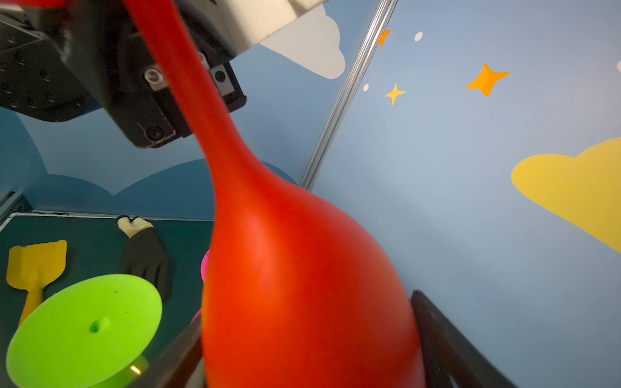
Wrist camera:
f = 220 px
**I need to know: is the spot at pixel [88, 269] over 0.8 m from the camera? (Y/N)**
N

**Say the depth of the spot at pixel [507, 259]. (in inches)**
14.2 in

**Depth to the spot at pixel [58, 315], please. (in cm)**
16.1 cm

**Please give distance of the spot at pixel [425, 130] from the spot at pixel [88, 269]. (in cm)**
77.0 cm

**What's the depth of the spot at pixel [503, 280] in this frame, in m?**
0.362 m

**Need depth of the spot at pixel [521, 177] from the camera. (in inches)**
13.8 in

